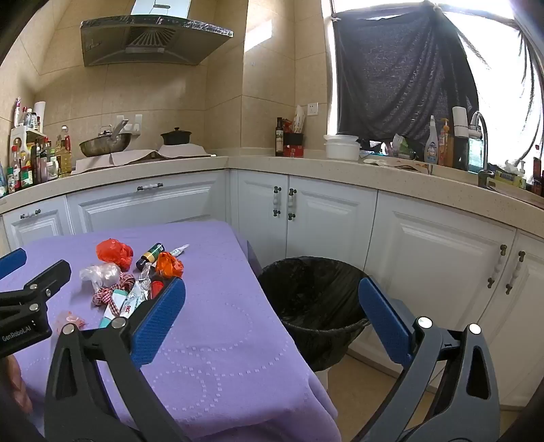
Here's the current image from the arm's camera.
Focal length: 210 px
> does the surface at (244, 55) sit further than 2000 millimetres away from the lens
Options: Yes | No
No
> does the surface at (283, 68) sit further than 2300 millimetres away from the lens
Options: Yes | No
No
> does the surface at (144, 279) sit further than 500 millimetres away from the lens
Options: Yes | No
No
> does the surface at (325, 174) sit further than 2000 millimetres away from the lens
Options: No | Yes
No
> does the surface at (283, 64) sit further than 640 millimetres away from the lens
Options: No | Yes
Yes
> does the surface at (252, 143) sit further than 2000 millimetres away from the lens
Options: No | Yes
No
